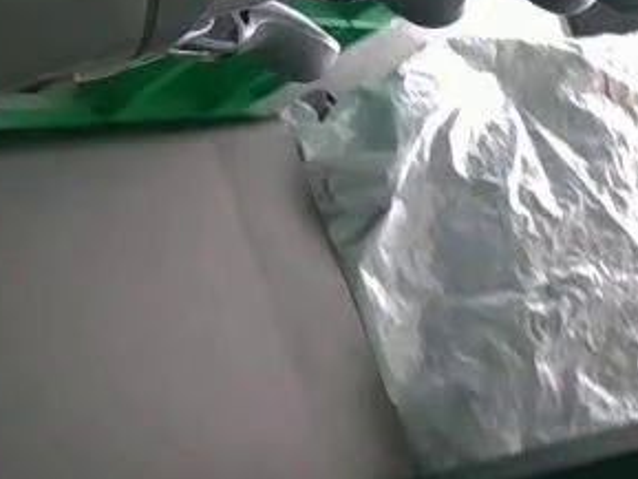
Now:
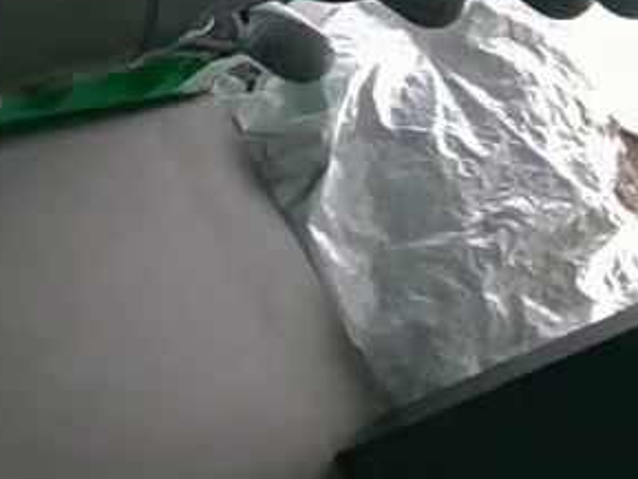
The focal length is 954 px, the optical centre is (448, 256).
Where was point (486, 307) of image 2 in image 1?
[537, 379]
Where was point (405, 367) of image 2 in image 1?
[441, 431]
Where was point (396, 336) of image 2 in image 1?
[436, 397]
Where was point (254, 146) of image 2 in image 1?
[316, 178]
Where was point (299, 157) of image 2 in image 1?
[360, 195]
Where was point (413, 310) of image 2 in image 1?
[458, 371]
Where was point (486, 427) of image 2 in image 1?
out of view
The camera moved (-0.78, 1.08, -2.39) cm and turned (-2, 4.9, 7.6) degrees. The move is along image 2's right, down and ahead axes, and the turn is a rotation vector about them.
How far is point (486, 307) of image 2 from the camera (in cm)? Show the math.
Match in image 1: (537, 379)
Lens distortion: small
Without the rotation = (537, 379) rotated by (2, -4.9, -7.6) degrees = (468, 337)
Parallax in y = 337 − 307 = 30 px
Pixels from centre = 337 − 256 = 81 px
Depth = (focal length × move down − pixels from centre × move ahead) ÷ parallax = (954 × 1.08 − 81 × (-2.39)) ÷ 30 = (1030.32 − (-193.59)) ÷ 30 = 1223.91 ÷ 30 = 40.8 cm
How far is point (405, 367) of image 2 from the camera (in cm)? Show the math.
Match in image 1: (441, 431)
Lens distortion: small
Without the rotation = (441, 431) rotated by (2, -4.9, -7.6) degrees = (381, 402)
Parallax in y = 402 − 367 = 35 px
Pixels from centre = 402 − 256 = 146 px
Depth = (focal length × move down − pixels from centre × move ahead) ÷ parallax = (954 × 1.08 − 146 × (-2.39)) ÷ 35 = (1030.32 − (-348.94)) ÷ 35 = 1379.26 ÷ 35 = 39.4 cm
